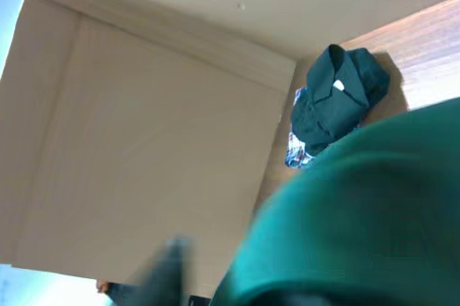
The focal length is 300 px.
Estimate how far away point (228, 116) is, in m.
0.913
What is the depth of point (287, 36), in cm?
78.8
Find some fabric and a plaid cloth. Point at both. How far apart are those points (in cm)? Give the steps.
Fabric: pixel (331, 109), depth: about 55.6 cm
Plaid cloth: pixel (298, 158), depth: about 67.8 cm
Gap in the image plane: about 10.4 cm
Depth gap = 67.8 - 55.6 = 12.2 cm
Straight-line distance = sqrt(gap in the image plane^2 + depth gap^2) = sqrt(10.4^2 + 12.2^2) = 16.0 cm
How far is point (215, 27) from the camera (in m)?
0.856
